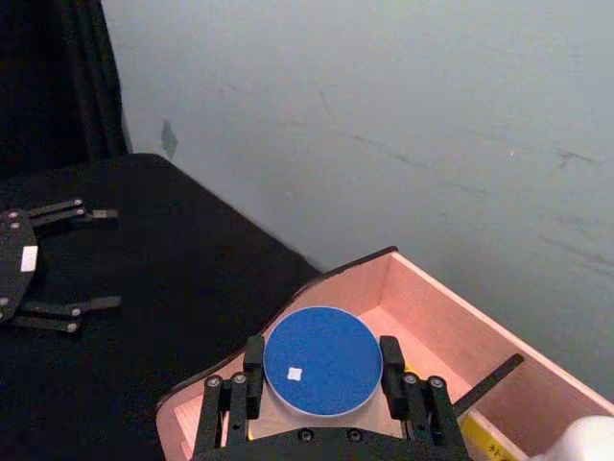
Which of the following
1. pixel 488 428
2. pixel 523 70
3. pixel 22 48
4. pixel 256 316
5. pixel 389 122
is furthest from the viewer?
pixel 22 48

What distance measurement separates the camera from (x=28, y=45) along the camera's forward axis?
0.684 meters

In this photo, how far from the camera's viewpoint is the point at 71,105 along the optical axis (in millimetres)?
765

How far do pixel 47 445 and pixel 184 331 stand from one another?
5.40 inches

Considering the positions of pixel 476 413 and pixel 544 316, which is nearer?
pixel 476 413

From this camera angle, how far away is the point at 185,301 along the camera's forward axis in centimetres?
42.1

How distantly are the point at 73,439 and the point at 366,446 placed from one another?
11.36 inches

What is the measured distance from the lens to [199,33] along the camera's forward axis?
511 mm

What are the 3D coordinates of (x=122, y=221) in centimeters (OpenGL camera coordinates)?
(-26.4, 1.3, -54.5)

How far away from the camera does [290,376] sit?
0.469 ft

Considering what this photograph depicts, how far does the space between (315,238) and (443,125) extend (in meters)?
0.223

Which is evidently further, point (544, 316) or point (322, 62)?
point (322, 62)

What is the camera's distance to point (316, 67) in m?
0.377

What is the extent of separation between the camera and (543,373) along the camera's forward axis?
20.7cm

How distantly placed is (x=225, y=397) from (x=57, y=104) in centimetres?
83.5

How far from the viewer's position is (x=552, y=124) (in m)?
0.242

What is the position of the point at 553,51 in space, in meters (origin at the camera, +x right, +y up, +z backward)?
(0.152, 0.110, -0.229)

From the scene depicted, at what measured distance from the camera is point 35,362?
34.0 centimetres

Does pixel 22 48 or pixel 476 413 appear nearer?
pixel 476 413

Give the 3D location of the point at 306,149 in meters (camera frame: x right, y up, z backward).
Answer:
(0.002, 0.093, -0.431)

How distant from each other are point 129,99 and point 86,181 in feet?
0.785

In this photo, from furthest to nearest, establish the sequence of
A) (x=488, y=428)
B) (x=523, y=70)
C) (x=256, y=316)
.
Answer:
(x=256, y=316)
(x=523, y=70)
(x=488, y=428)

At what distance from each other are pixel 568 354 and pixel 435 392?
0.734 feet
